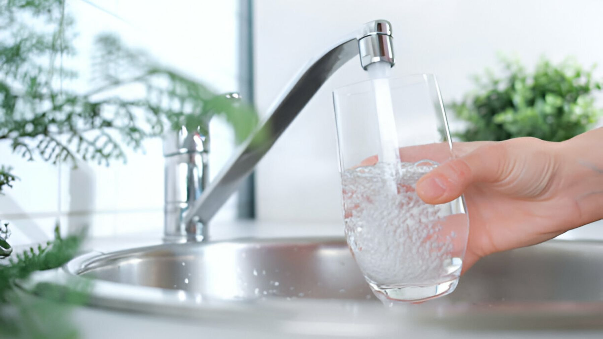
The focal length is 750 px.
Find the distance between the clear glass @ x=389, y=182 and the camera.

388 mm

How far do you reckon the glass base @ x=412, y=292 is from the glass rim @ x=391, y=79?

115 mm

Depth estimate for the glass base, please.

400 mm

